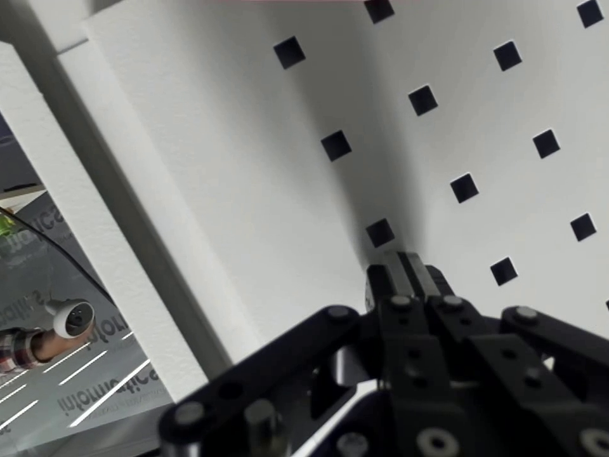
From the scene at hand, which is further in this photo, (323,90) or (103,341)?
(103,341)

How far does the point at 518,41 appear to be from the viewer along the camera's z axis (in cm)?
17.4

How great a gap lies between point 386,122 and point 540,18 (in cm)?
7.5

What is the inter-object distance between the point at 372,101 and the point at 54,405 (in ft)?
9.323

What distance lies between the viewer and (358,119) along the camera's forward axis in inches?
6.87

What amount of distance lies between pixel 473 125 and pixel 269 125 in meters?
0.084

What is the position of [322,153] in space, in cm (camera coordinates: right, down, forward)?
(0.7, -3.0, 17.6)

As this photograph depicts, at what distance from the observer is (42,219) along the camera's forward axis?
213.5cm

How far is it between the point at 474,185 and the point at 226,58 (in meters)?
0.113

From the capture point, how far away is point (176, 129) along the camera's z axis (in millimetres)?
171

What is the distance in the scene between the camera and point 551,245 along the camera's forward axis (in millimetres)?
187

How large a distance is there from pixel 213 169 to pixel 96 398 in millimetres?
2561

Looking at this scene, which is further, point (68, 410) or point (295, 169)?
point (68, 410)

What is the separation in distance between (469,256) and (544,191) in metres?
0.042

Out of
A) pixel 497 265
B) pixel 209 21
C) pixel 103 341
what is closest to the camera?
pixel 209 21

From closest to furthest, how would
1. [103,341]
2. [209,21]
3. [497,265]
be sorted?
[209,21] → [497,265] → [103,341]

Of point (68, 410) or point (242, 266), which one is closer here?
point (242, 266)

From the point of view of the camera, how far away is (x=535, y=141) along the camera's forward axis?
0.180 m

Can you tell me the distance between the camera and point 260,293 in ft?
0.596

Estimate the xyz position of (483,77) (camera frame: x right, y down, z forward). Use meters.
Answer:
(0.073, -0.062, 0.175)

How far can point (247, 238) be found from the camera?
0.178 m

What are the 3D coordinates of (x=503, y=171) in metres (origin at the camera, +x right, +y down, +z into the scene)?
(0.084, -0.024, 0.181)

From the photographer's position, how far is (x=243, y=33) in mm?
167
